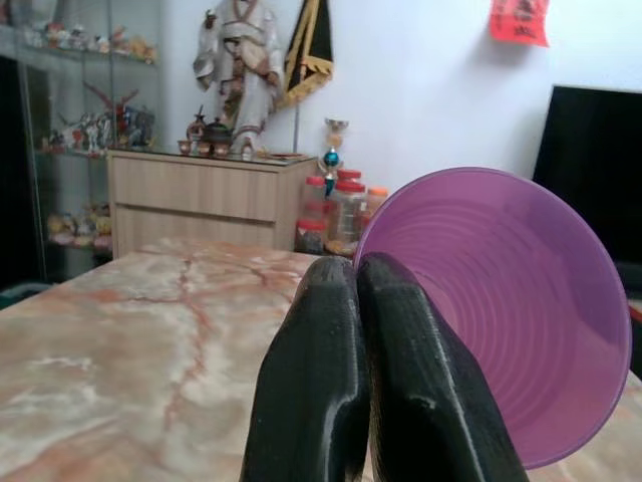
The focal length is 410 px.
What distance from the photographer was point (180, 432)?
0.38 metres

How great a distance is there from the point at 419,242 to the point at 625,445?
439 mm

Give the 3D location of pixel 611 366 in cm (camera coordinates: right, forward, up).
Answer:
(7.2, 10.0, -3.1)

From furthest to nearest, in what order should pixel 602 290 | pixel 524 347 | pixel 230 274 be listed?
pixel 230 274
pixel 524 347
pixel 602 290

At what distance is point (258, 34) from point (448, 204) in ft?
5.04

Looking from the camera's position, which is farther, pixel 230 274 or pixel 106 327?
pixel 230 274

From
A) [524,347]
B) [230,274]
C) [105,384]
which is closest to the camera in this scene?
[524,347]

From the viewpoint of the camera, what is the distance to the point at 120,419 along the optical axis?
0.38m

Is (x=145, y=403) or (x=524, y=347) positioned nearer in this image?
(x=524, y=347)

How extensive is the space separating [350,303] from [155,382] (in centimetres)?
44.0

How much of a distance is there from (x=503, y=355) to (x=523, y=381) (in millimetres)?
13

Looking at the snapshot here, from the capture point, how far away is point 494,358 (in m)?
0.14

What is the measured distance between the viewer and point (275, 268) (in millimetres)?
837

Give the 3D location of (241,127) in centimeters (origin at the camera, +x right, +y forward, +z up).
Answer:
(-30.1, 149.0, 41.5)

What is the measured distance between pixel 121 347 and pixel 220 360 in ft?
0.41

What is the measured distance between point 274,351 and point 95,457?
0.37 meters

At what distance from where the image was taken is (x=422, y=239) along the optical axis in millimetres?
146

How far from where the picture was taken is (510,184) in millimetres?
114

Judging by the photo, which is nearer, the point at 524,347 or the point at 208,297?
the point at 524,347

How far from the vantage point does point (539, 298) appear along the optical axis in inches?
5.04

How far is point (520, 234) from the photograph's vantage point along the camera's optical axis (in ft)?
0.41

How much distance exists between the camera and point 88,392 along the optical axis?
0.42 metres

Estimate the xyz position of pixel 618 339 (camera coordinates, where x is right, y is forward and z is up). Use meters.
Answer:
(0.074, 0.101, -0.025)
